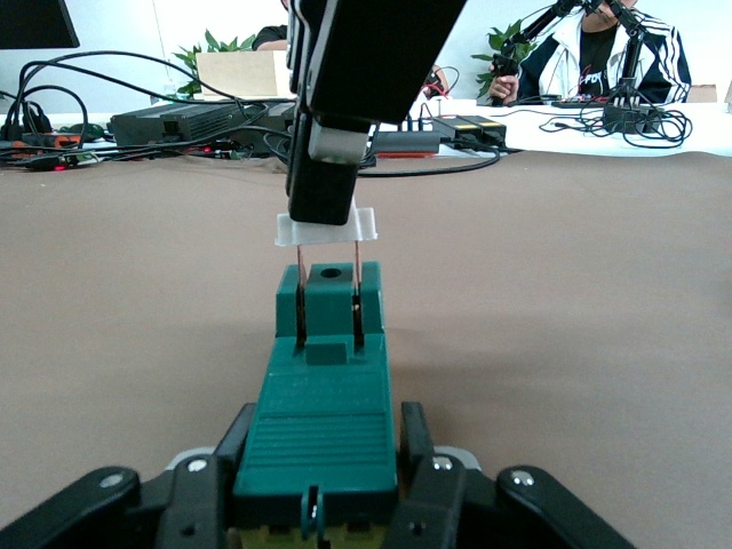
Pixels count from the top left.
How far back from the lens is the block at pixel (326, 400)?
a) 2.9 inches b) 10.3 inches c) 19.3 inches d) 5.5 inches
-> d
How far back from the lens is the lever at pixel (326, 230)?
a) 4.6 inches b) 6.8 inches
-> b
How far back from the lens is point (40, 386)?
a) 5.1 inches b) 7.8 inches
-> b
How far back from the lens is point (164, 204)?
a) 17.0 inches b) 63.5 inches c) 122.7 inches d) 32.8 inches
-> a
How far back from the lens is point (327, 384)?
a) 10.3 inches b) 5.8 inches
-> b
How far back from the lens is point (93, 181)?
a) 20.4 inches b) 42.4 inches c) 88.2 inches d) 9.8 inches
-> a
